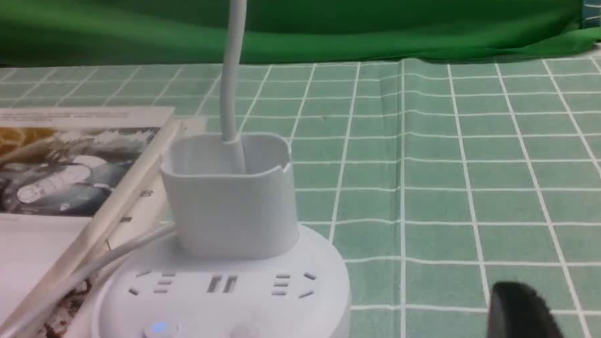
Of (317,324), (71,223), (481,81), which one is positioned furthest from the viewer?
(481,81)

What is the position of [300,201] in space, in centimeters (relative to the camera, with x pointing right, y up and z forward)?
(0.0, -2.4, 44.7)

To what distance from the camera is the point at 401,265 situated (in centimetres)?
37.8

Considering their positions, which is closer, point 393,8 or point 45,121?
point 45,121

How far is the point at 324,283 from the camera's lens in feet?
1.070

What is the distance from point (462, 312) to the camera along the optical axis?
34.1cm

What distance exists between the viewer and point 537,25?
0.601 metres

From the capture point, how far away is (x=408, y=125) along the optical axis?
52.5 centimetres

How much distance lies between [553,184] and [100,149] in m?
0.338

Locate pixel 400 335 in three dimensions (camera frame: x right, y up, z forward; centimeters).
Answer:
(5.5, -9.2, 33.3)

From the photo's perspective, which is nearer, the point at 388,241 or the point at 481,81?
the point at 388,241

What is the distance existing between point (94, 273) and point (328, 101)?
0.284 m

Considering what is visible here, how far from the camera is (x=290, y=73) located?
636 millimetres

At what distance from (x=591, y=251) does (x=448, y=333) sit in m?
0.118

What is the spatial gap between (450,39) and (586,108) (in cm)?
16.1

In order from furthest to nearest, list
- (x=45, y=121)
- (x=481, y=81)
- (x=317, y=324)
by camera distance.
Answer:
(x=481, y=81)
(x=45, y=121)
(x=317, y=324)

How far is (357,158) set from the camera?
489 mm

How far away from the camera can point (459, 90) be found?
57.2cm

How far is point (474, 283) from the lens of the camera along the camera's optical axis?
1.175 ft

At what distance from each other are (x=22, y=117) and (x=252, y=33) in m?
0.235

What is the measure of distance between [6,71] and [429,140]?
18.81 inches

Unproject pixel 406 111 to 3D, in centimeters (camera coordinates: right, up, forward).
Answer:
(9.6, 5.2, 54.4)

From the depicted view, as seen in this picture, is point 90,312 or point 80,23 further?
point 80,23
